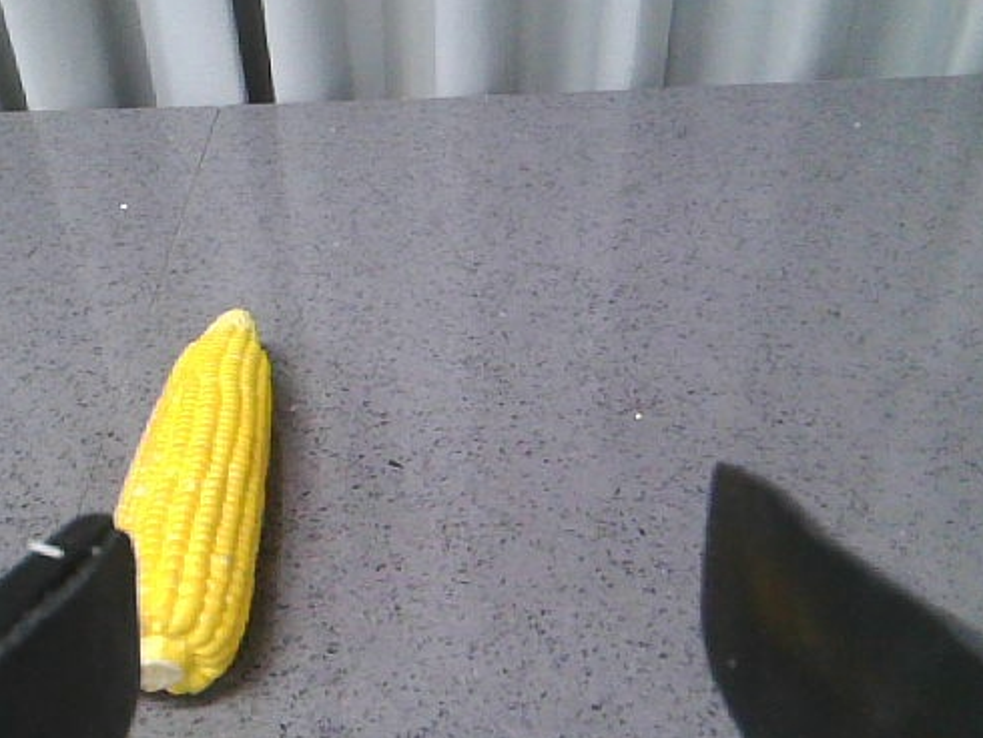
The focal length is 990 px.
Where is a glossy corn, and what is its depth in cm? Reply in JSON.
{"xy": [193, 500], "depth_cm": 33.0}
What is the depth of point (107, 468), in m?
0.408
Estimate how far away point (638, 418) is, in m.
0.420
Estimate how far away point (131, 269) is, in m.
0.529
